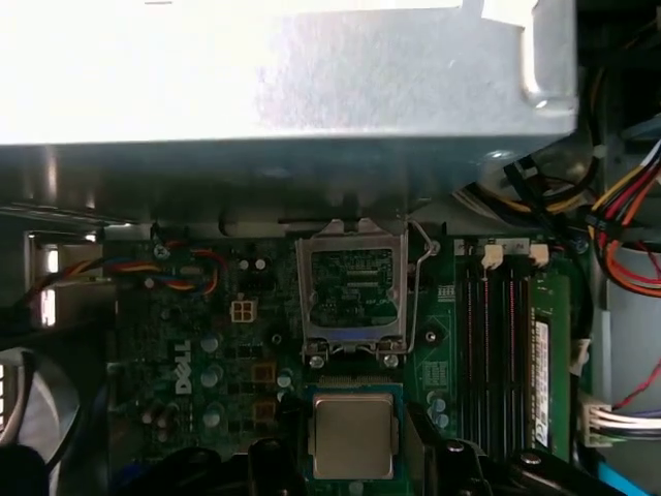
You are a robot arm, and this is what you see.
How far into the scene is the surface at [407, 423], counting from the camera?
Maybe 0.138 m.
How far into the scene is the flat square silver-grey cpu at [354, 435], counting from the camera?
Maybe 0.151 m.
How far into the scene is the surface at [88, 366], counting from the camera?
Maybe 0.143 m.
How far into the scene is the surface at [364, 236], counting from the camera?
Maybe 0.176 m.
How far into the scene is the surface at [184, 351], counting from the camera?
Maybe 0.201 m.
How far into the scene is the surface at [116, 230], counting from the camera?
Maybe 0.207 m.
